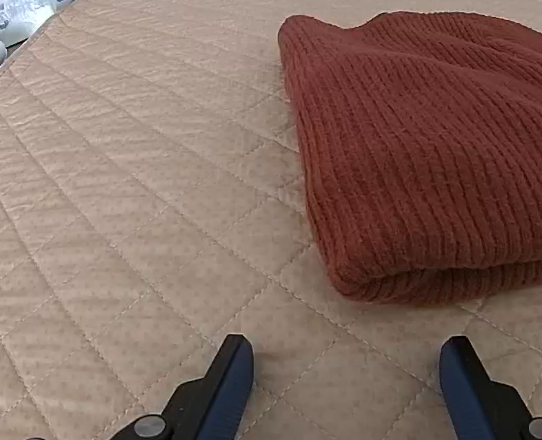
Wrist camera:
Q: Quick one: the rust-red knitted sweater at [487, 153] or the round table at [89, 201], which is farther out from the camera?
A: the round table
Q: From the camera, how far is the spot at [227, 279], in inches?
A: It's roughly 5.7 inches from the lens.
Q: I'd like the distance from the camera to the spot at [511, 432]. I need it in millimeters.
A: Roughly 67 millimeters from the viewpoint.
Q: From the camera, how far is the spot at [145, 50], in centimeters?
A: Its depth is about 30.1 centimeters.
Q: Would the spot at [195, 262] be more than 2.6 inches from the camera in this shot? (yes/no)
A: Yes.
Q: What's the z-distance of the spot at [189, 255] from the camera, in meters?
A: I'd say 0.155 meters.
